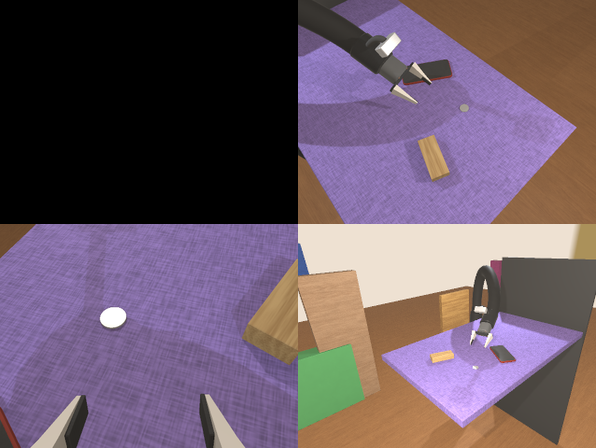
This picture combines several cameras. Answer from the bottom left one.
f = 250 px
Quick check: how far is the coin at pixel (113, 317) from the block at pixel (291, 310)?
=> Just about 15.6 cm.
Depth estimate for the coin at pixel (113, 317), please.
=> 24.0 cm, roughly.
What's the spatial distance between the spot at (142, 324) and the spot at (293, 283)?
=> I get 14.2 cm.
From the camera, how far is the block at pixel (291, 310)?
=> 20.6 cm.
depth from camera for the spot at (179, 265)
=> I'd estimate 28.0 cm.
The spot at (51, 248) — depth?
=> The spot at (51, 248) sits about 31.1 cm away.
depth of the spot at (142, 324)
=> Depth: 23.6 cm.
